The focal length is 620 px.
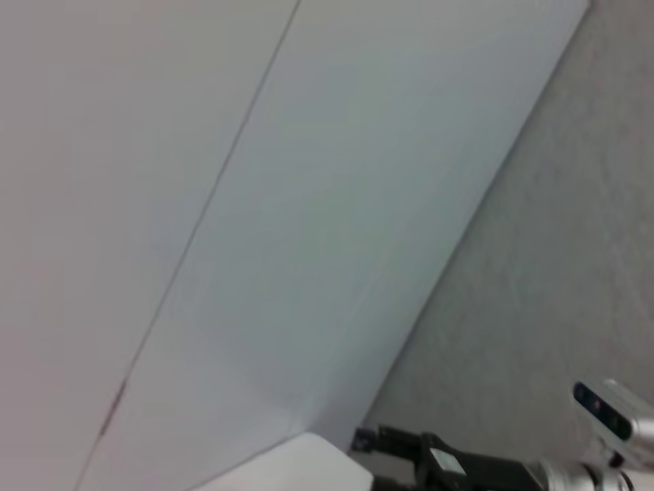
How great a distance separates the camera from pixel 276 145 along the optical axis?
43.5 cm

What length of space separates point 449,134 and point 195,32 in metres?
0.451

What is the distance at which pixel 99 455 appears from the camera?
1.438ft

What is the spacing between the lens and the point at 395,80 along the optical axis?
0.538 metres

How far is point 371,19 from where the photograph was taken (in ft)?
1.504

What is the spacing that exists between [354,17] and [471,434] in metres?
0.783

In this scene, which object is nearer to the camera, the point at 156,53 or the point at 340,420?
the point at 156,53

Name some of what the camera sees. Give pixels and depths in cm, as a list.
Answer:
- pale wall panel (308,205): 51.7 cm

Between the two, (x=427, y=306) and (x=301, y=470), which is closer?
(x=301, y=470)

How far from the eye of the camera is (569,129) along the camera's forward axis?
0.941 m

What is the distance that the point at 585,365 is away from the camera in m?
0.954

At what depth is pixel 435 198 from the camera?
2.621 ft

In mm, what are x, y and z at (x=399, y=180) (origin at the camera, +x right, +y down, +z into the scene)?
(83, -72, 659)

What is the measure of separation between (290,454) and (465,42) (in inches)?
19.62

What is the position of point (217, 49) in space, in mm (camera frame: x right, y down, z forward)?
(-56, -108, 341)

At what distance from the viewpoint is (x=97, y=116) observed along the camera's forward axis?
0.295 meters

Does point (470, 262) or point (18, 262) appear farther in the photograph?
point (470, 262)

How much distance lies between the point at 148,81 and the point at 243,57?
70mm
